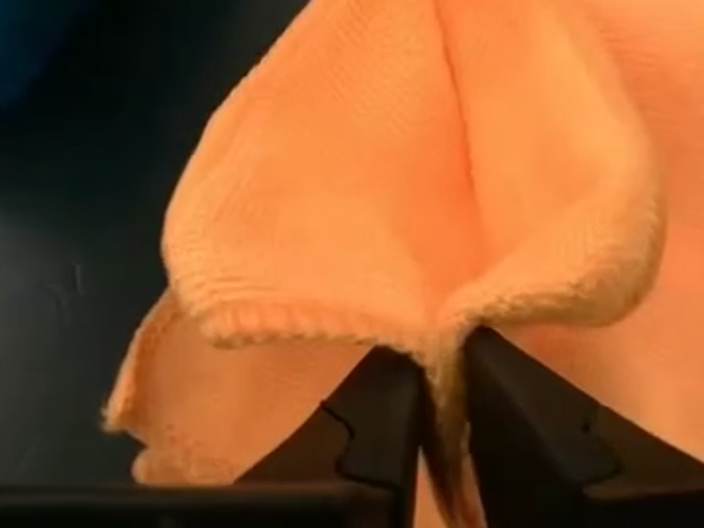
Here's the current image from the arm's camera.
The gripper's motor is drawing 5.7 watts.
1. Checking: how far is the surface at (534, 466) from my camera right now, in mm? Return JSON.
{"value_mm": 69}
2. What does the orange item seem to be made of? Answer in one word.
Fabric
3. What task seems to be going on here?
The gripper seems to be pinching a piece of cloth by its edge, perhaps to lift or fold it.
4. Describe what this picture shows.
A black two-fingered gripper pinches the edge of a bunched-up orange cloth lying on a dark surface, with a patch of blue in the top left corner.
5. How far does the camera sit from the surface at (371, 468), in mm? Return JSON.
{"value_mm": 61}
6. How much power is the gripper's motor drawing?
The gripper's motor is drawing 5.7 watts.
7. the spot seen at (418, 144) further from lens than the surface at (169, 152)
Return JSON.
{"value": false}
